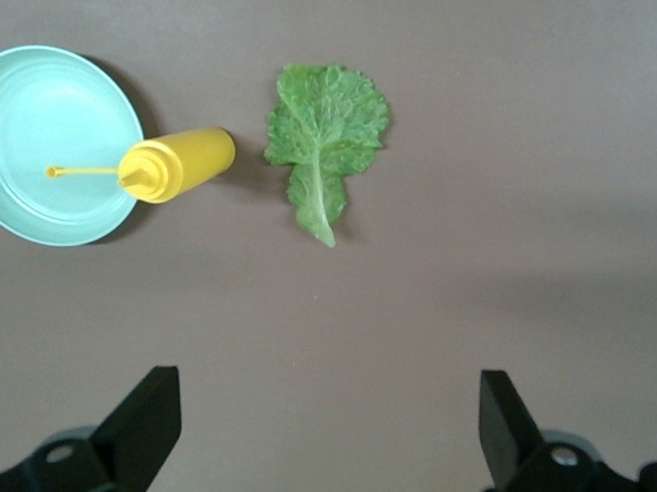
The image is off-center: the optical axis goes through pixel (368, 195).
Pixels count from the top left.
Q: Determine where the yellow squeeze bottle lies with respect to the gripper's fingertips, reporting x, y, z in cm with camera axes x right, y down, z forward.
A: (-14.0, -8.0, 20.7)
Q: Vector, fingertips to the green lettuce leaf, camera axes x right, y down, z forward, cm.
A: (-2.7, -13.0, 32.4)
